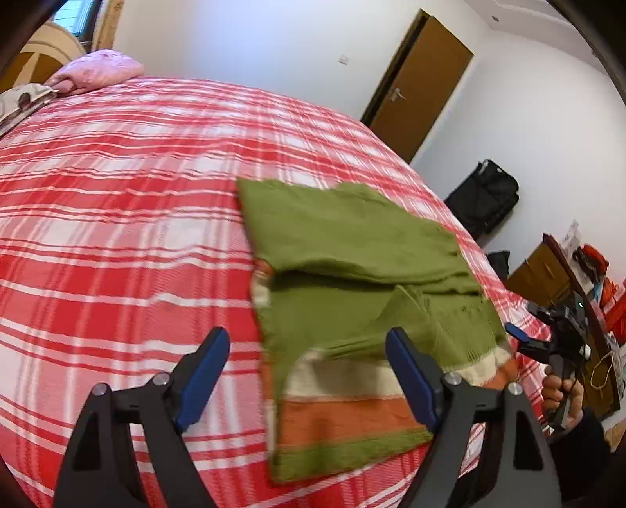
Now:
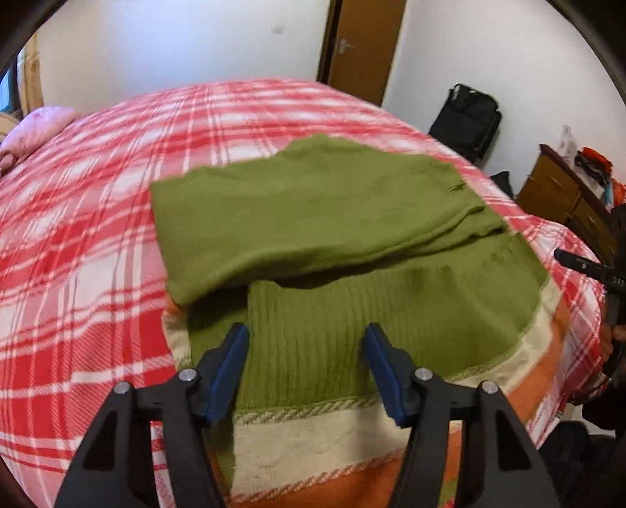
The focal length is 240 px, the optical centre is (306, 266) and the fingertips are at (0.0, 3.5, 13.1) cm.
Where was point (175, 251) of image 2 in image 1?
[263, 235]
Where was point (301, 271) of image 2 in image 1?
[342, 275]
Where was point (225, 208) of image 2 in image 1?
[296, 218]
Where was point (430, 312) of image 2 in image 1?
[412, 328]
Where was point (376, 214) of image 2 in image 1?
[391, 255]
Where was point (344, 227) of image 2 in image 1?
[370, 257]
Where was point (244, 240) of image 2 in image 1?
[311, 246]
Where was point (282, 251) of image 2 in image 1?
[336, 259]
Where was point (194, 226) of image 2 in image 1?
[276, 223]
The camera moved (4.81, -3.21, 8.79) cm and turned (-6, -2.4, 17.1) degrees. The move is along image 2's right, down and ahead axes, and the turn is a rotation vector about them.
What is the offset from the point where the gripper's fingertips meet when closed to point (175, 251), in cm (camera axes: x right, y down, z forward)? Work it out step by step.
Same point in image 1: (263, 235)
Lens distortion: too large to triangulate
Depth by eye ~ 14.9 cm
Right of the camera ~ -9.1 cm
Down from the camera ~ -1.1 cm
Offset = (right, down, depth) - fingertips = (-9.1, -1.1, 14.9) - (0.0, 3.5, 13.1) = (-9.1, -4.6, 1.8) cm
Between the fingers? no
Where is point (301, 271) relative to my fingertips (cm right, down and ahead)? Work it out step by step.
Same point in image 1: (342, 275)
Lens distortion: small
With the camera's turn undone = (342, 275) rotated by (6, 2.4, -17.1) degrees = (350, 238)
Parallax in x = 350 - 301 = 49 px
Pixels from centre = 350 - 306 = 44 px
Depth = (focal length * move right - pixels from centre * move ahead) / parallax = (240 * 4.81 - 44 * 8.79) / 49 = (1154.4 - 386.76) / 49 = 767.64 / 49 = 15.7 cm
Right of the camera = (x - centre x) * depth / focal length = (301 - 306) * 15.7 / 240 = -0.3 cm
Down from the camera = (y - centre y) * depth / focal length = (271 - 266) * 15.7 / 240 = 0.3 cm
Offset = (right, down, depth) - fingertips = (-0.3, 0.3, 15.7) - (0.0, 3.5, 13.1) = (-0.3, -3.2, 2.6) cm
Between the fingers? no
